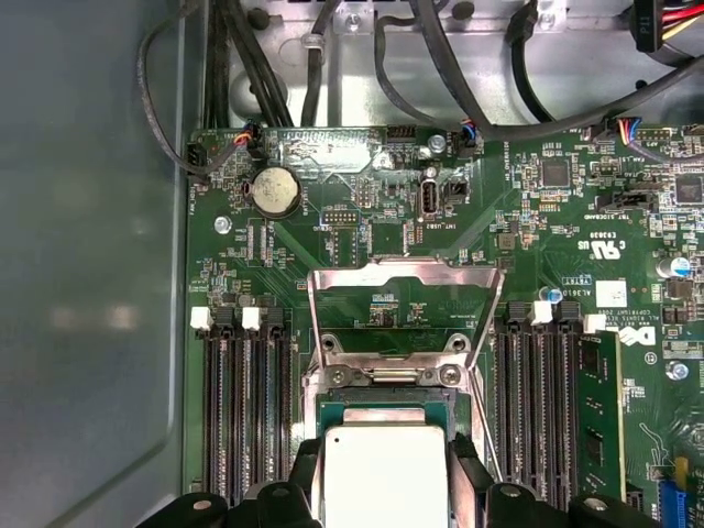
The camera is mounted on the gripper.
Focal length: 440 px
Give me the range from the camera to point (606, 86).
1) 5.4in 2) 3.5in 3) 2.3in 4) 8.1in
4)

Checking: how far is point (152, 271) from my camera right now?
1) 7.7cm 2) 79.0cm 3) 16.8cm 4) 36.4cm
3)

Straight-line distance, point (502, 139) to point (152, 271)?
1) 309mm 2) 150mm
2)

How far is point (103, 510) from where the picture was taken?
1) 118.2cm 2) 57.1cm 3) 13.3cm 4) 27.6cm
3)

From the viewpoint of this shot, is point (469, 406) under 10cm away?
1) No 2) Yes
1)

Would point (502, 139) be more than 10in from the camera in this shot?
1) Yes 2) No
2)

